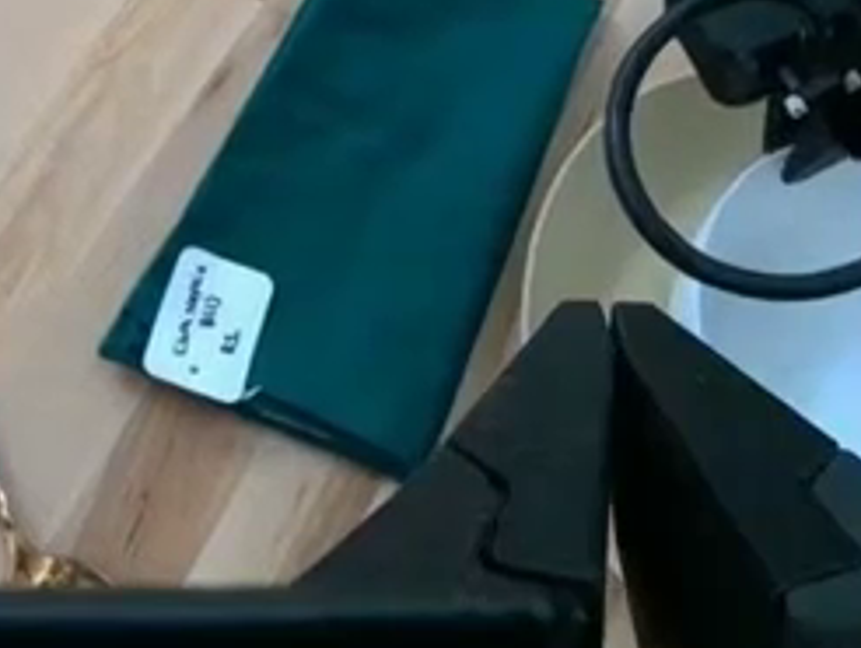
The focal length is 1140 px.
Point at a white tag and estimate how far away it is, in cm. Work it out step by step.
Pixel: (208, 327)
Edge pixels: (188, 391), (230, 264)
Size in the image = √((230 − 188)² + (391 − 264)²) = 134 px
Physical size ≈ 4.8 cm
Distance = focal length × physical size / size in the image = 1140 × 4.8 / 134 = 40.8 cm
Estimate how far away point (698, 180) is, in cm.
49.0
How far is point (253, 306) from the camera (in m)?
0.404
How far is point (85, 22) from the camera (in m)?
0.439
